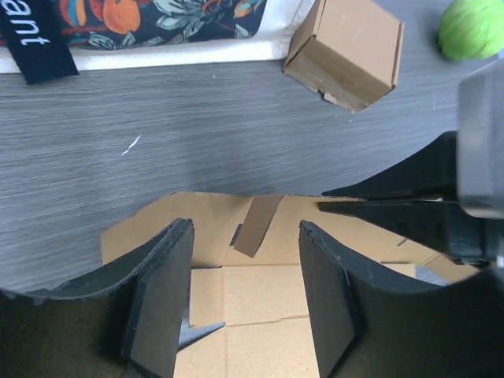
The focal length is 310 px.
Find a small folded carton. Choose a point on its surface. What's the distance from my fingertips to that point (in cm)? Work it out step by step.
Where the fingertips would meet: at (245, 228), depth ≈ 14.9 cm
Small folded carton: at (347, 50), depth ≈ 31.7 cm
Ahead = object depth − fingertip depth = 31.7 − 14.9 = 16.8 cm
Right of the fingertips ≈ 10.1 cm
Down from the fingertips ≈ -16.3 cm
Distance = √(ahead² + right² + down²) = √(16.8² + 10.1² + (-16.3)²) = 25.5 cm
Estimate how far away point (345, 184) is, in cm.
35.2
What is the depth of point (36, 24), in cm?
20.0
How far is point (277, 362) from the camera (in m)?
0.274
